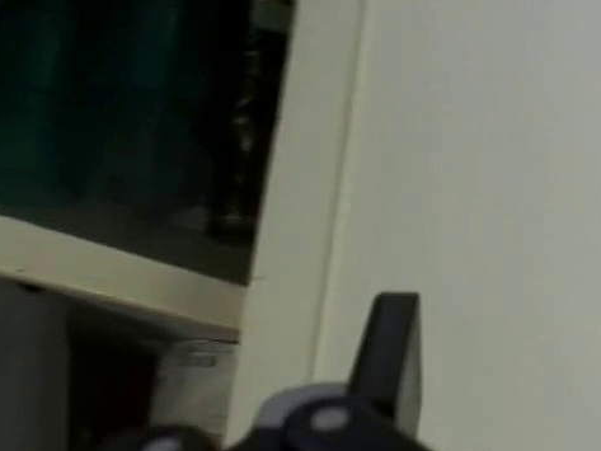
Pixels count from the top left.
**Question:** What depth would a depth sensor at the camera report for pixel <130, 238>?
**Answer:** 64.3 cm

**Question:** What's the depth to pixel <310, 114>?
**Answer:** 42.9 cm

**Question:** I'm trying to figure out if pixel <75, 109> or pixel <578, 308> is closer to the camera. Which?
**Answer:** pixel <578, 308>

